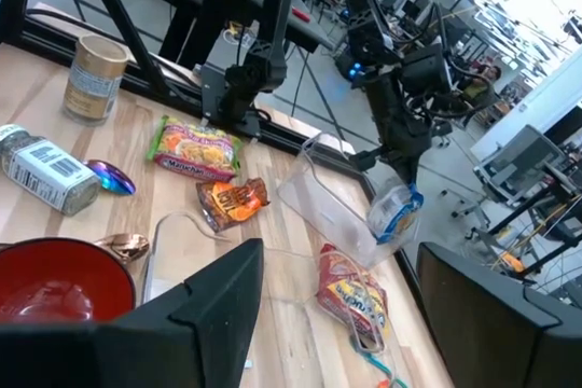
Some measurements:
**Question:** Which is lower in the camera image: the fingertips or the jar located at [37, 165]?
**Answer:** the fingertips

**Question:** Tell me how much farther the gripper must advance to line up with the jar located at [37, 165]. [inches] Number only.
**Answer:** 9.9

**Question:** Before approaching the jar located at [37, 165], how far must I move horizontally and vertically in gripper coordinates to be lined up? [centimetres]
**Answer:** left: 29.5, down: 4.2

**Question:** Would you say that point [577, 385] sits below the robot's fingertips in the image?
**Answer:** yes

